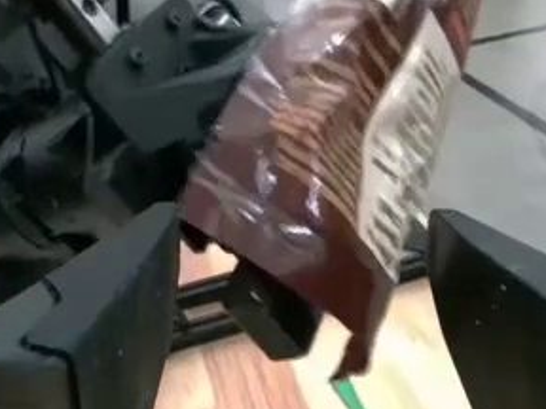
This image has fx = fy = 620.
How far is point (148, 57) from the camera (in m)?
0.195
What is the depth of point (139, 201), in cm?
20.9
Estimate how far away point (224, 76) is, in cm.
17.7
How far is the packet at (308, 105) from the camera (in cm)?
13.4
